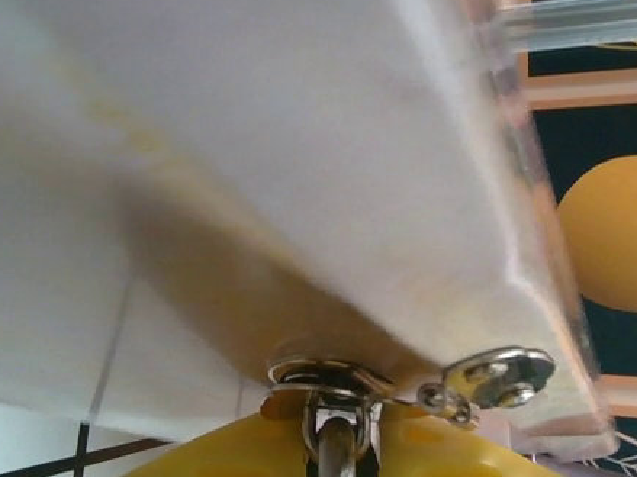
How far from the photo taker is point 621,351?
610 millimetres

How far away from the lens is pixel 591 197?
648 millimetres

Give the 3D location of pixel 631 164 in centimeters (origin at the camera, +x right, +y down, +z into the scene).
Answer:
(35.7, -8.4, 63.7)

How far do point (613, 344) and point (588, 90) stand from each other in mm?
297

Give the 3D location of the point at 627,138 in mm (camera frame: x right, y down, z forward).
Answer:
(356, -115, 643)

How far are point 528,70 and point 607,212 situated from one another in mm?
200

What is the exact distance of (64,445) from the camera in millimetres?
167

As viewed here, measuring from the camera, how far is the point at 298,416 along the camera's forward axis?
0.276 feet

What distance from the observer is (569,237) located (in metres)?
0.649

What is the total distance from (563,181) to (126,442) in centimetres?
60.2

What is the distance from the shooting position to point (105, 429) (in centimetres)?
18.1

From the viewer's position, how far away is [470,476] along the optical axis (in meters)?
0.072

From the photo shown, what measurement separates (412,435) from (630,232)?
25.29 inches

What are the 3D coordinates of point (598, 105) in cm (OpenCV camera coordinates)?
(33.1, -15.8, 66.0)

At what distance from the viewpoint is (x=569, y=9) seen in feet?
2.158

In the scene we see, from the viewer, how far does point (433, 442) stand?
0.255 ft
